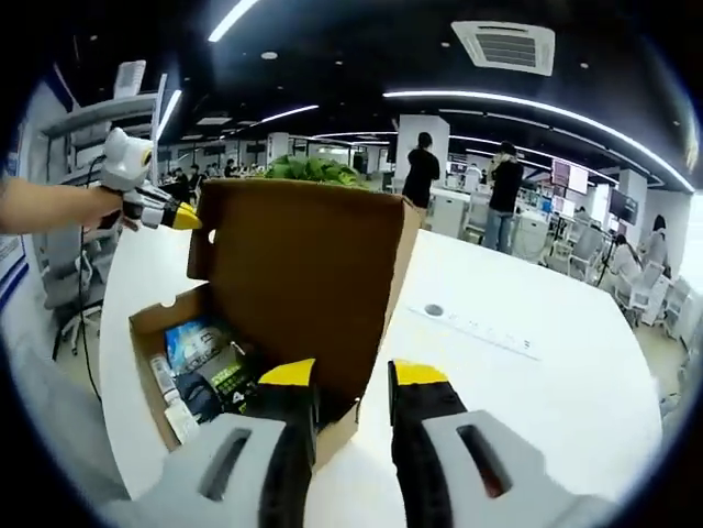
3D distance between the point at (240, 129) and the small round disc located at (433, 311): 6.943 meters
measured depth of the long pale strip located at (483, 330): 0.382 meters
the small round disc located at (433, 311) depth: 0.442 meters
